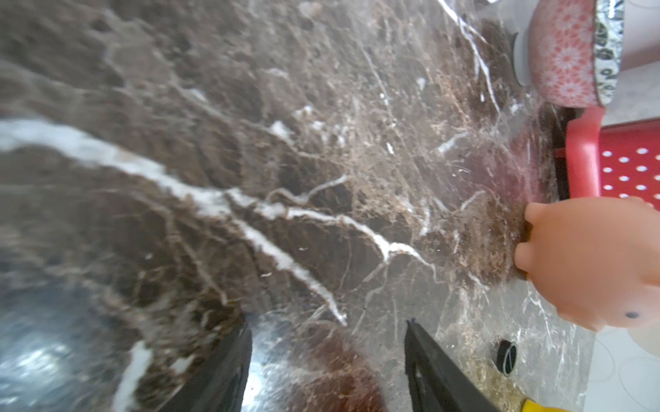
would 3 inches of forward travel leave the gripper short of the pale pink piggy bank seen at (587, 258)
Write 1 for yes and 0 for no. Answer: 1
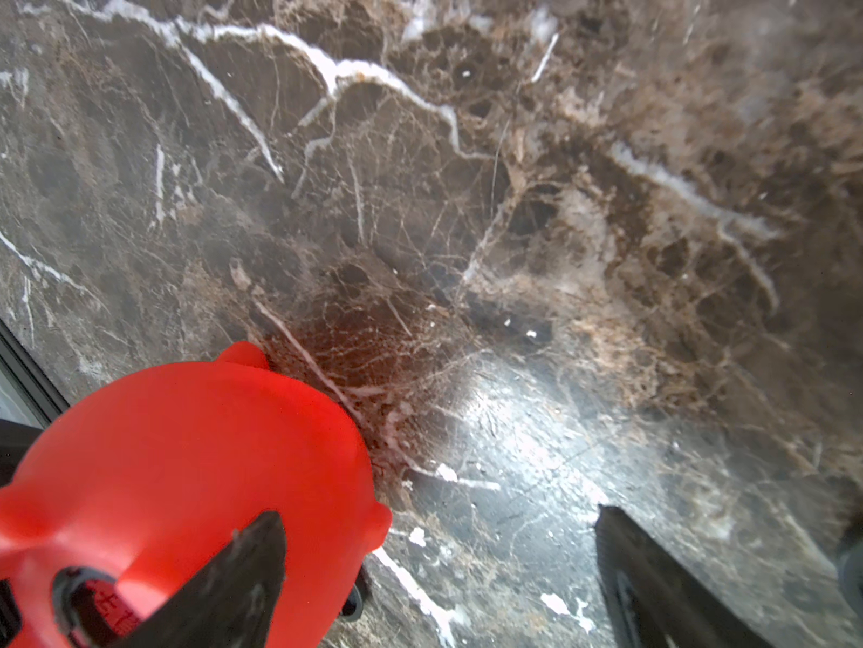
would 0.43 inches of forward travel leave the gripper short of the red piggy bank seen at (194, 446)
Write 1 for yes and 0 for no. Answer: 1
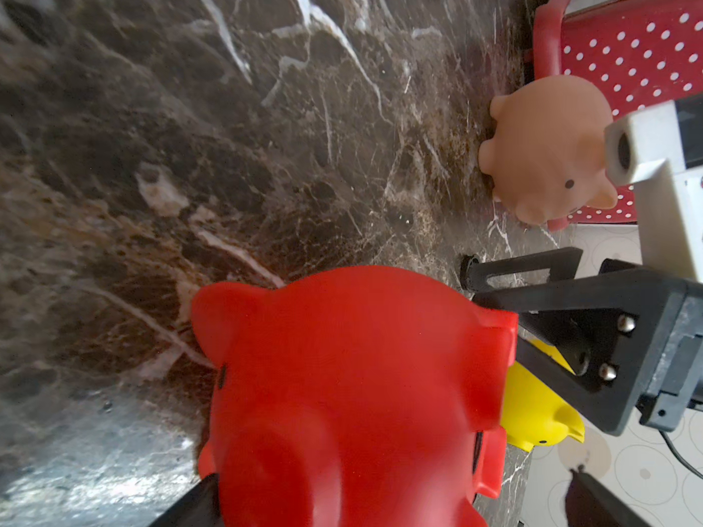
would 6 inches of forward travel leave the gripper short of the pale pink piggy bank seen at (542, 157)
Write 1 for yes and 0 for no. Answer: 1
